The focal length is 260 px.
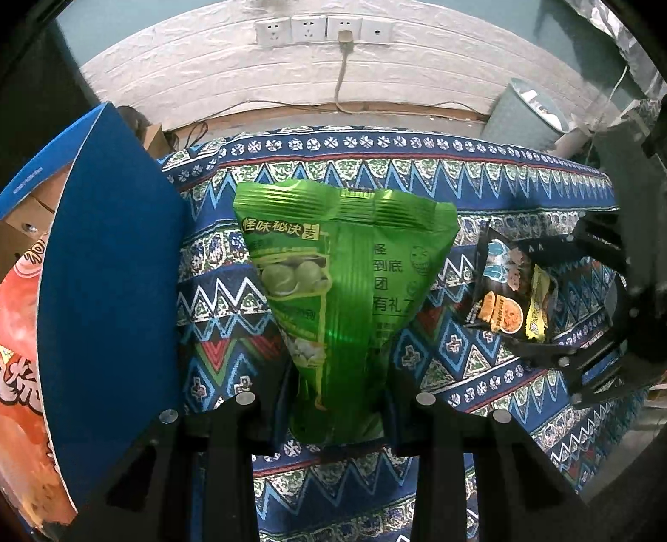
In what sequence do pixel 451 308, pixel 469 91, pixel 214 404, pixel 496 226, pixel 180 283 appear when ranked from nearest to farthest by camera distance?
pixel 214 404 → pixel 180 283 → pixel 451 308 → pixel 496 226 → pixel 469 91

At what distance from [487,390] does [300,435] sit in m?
0.150

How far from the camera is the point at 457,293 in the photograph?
181mm

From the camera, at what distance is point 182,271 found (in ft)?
0.514

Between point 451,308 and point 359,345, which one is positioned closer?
point 359,345

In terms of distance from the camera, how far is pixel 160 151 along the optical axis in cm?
58.6

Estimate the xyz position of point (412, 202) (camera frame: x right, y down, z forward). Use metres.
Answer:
(0.026, -0.023, 0.082)

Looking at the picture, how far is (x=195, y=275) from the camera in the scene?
0.500 ft

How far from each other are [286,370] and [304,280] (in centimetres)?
3.7

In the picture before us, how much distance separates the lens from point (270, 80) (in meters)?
0.569

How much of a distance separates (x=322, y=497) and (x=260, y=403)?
0.356 feet

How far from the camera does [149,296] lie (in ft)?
0.386

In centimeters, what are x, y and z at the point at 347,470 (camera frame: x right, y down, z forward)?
(0.9, 12.4, 12.8)

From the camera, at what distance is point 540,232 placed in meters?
0.204

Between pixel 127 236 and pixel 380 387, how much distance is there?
0.135 m

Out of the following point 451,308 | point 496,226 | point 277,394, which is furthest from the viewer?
point 496,226

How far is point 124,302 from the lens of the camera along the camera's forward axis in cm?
9.5

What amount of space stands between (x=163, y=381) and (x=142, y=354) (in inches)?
0.99

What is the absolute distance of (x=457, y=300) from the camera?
179 millimetres

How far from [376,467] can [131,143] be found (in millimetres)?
242

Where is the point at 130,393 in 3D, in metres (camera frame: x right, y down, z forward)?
(-0.095, 0.055, 0.084)

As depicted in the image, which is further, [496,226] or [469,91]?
[469,91]
